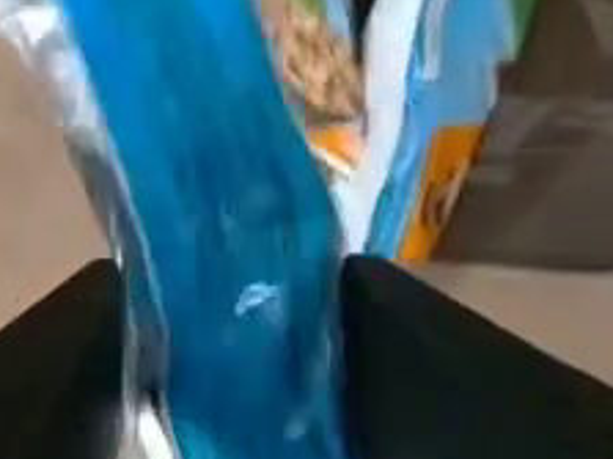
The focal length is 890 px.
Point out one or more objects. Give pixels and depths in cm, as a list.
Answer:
- blue granola bar (149, 56): 9.1 cm

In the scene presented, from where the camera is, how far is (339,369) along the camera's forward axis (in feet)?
0.339

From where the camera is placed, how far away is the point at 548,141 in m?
0.199

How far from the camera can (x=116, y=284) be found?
95 mm

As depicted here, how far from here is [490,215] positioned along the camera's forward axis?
0.695 feet

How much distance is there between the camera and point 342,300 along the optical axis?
106mm

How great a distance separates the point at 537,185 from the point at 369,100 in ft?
0.174

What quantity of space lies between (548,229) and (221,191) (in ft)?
0.427

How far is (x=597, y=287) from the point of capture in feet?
0.694

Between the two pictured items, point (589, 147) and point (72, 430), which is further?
point (589, 147)

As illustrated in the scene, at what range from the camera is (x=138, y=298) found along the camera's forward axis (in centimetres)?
9.6

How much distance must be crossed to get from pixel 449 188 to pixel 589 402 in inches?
4.43

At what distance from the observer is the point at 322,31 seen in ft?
0.539

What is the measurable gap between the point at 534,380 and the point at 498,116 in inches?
5.11

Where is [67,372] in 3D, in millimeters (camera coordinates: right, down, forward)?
(-20, 12, 73)

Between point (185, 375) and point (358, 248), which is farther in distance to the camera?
point (358, 248)

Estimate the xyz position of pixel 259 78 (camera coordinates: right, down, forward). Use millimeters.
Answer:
(-5, -16, 96)

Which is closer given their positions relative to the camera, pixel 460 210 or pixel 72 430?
pixel 72 430
